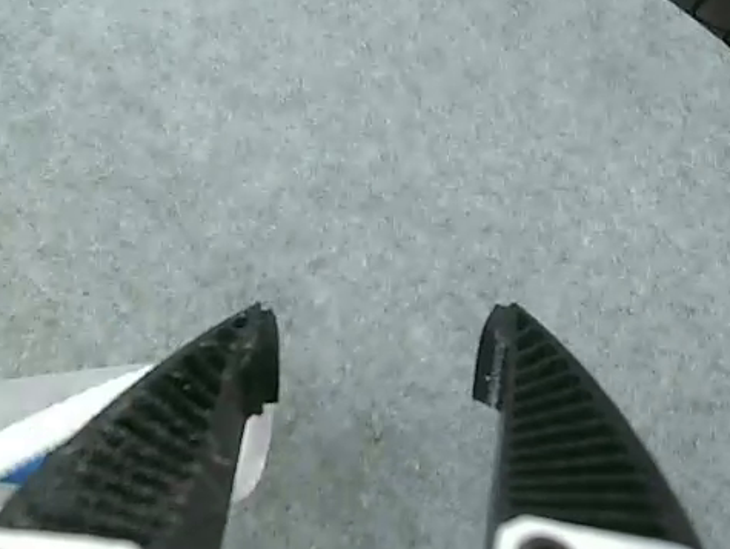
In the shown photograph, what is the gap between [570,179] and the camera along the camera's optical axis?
386mm

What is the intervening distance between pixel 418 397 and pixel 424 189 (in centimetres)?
10.6

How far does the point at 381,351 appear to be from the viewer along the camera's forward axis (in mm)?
340

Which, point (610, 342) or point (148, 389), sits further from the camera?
point (610, 342)

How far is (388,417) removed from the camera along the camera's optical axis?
33.4cm

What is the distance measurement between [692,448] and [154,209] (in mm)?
293

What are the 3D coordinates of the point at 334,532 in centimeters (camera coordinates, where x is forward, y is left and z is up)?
(31.7, 1.4, -11.4)

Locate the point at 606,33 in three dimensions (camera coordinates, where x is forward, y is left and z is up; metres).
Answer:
(0.414, -0.142, 0.142)

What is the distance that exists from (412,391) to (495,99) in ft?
0.550

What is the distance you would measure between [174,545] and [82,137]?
0.288 meters

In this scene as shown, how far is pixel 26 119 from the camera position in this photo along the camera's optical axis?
32.4cm

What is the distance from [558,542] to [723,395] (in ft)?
1.119

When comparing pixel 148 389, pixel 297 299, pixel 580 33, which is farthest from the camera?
pixel 580 33

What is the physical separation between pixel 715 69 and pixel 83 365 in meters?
0.390

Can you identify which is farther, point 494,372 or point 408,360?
point 408,360

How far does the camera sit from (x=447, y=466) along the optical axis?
0.336 m

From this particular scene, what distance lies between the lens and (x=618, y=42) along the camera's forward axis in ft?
1.359

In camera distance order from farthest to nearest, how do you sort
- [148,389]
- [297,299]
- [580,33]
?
[580,33], [297,299], [148,389]

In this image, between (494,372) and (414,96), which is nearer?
(494,372)

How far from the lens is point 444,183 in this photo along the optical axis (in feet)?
1.208

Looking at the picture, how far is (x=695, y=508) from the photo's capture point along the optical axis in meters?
0.360

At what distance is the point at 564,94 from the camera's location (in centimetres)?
39.8

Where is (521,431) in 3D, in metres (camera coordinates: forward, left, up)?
(0.104, -0.022, -0.022)
